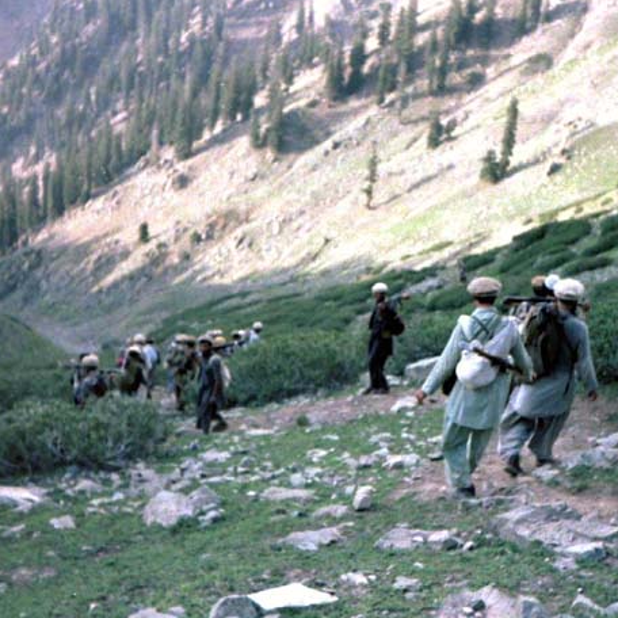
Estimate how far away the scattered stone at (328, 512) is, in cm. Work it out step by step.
Opposite edges: (312, 512), (348, 512)
Real size ~ 34.4 cm
Size in the image = 348 - 312 = 36 px
Focal length ~ 790 px
Distance from the camera = focal length * real size / size in the image = 790 * 34.4 / 36 = 754.9 cm
